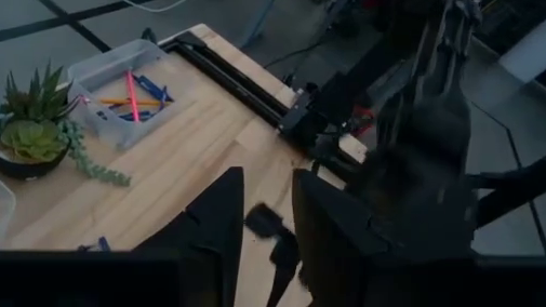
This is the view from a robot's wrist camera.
How far is the potted plant seen at (25,127) from the end of the gripper fingers? (in m) A rough figure will do. Return JSON.
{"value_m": 0.43}
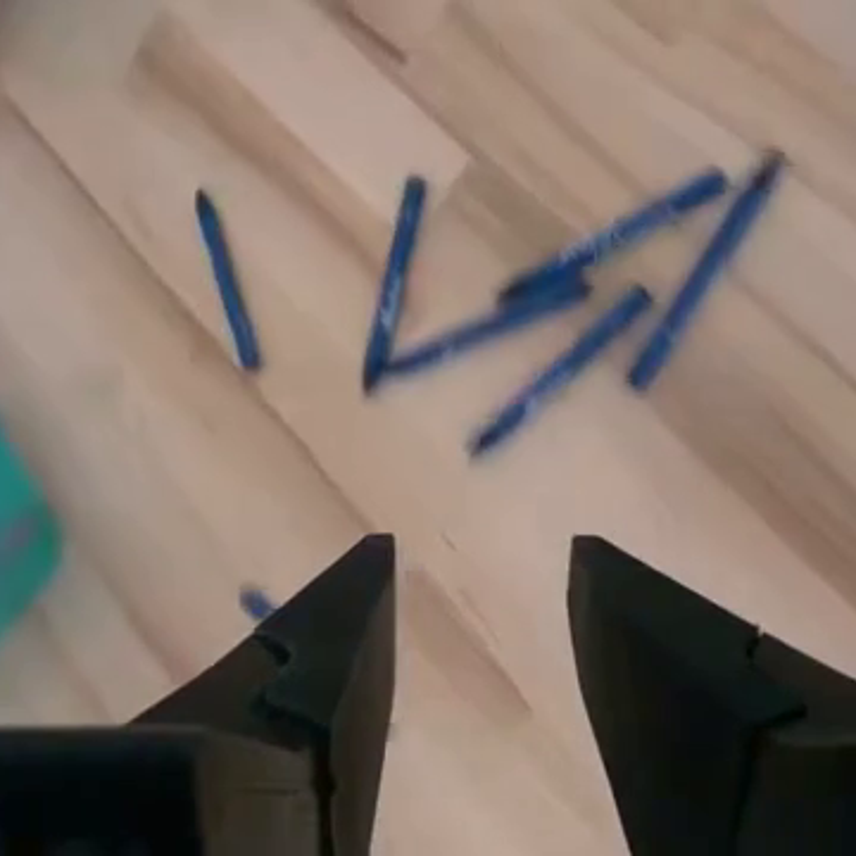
How far is the blue crayon seen at (705,189) from the end of the gripper fingers? (in m) A rough figure will do. Return JSON.
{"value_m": 0.20}
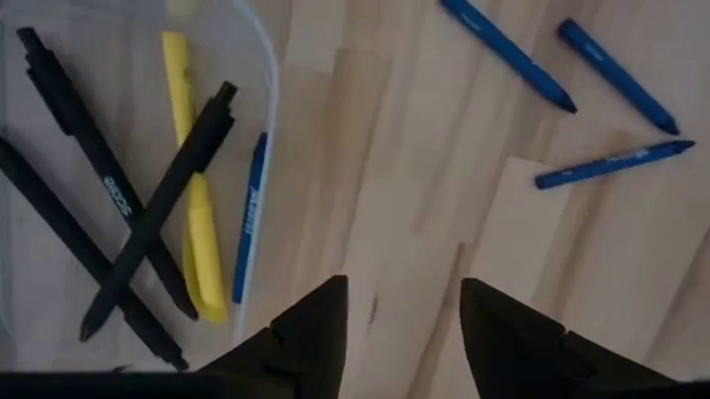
How far is the blue pen seen at (574,35) from the end of the gripper fingers? (in m) A rough figure will do. Return JSON.
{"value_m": 0.16}
